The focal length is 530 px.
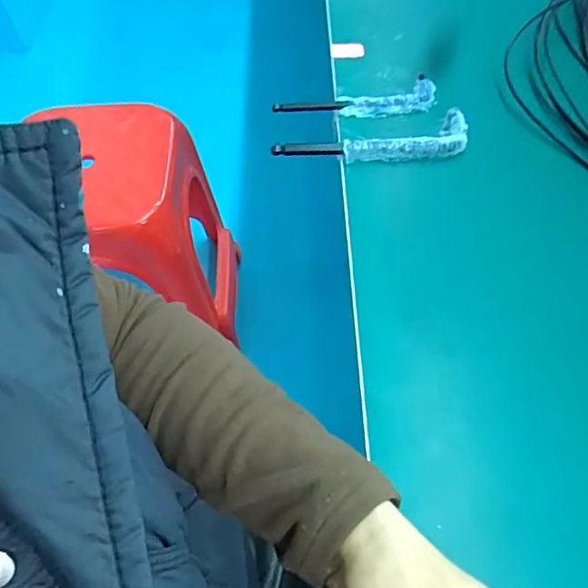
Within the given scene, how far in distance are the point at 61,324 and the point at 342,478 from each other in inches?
6.13

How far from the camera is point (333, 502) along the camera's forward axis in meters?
0.23

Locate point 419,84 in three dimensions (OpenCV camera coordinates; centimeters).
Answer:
(12.7, -21.2, 53.8)

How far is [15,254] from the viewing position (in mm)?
117

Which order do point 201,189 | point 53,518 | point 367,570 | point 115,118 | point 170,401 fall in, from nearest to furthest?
point 53,518
point 367,570
point 170,401
point 115,118
point 201,189

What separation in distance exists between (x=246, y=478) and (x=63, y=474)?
15.2 cm

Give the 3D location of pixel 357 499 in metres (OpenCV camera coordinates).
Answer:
(0.027, 0.088, 0.227)

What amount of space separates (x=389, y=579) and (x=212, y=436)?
0.11 metres

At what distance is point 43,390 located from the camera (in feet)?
0.36

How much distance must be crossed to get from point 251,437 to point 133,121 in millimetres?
878

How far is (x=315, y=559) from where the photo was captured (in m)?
0.23

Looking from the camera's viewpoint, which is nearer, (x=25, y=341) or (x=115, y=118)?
(x=25, y=341)

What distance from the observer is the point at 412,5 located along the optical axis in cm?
84.0

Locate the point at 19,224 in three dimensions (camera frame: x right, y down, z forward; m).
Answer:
(-0.061, -0.015, 0.118)

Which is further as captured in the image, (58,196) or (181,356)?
(181,356)

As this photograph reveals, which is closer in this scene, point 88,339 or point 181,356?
point 88,339

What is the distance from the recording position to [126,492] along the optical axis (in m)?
0.12

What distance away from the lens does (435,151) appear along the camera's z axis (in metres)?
0.49

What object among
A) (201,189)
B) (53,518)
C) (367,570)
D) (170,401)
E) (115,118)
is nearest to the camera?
(53,518)

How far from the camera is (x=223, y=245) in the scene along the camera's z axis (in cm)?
127.3

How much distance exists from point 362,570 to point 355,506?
0.086 ft

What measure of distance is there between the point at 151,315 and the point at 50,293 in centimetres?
19.7

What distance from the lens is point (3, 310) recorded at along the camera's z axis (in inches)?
4.41
